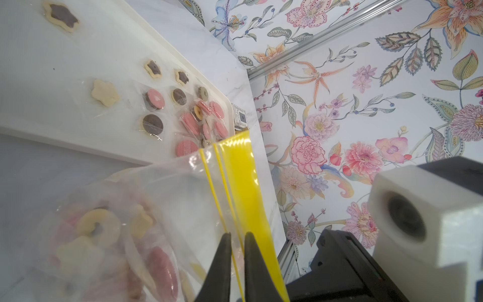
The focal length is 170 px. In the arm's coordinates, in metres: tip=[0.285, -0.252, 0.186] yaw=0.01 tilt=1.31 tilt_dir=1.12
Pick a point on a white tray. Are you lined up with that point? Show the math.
White tray: at (49, 59)
Going straight down, the gripper lands at: (95, 253)
Gap right in the picture ~ -0.109 m
Gap up in the picture ~ 0.158 m
Picture right, in the arm's axes = (cos(yaw), sin(yaw)) = (cos(0.01), sin(0.01)) = (1.000, 0.010)
Picture up, in the arm's axes = (-sin(yaw), cos(yaw)) = (-0.010, 1.000)
Move = gap right * picture right + gap up * picture up = -0.109 * (1.000, 0.010) + 0.158 * (-0.010, 1.000) = (-0.111, 0.157) m
Target = tip + move = (0.285, -0.252) + (-0.111, 0.157) = (0.174, -0.095) m
Distance to move = sqrt((-0.111)**2 + 0.157**2) = 0.192 m
Lined up (within 0.02 m)? 0.192 >= 0.02, so no
